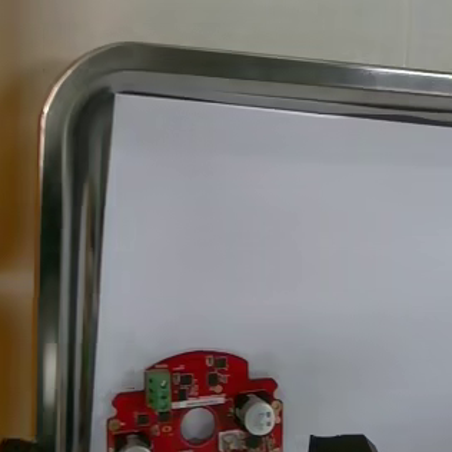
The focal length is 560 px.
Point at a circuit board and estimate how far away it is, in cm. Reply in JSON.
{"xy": [195, 442], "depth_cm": 28.2}
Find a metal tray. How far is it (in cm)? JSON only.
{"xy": [75, 128], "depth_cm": 23.9}
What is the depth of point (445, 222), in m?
0.312
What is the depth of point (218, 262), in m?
0.281
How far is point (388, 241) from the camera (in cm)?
30.4
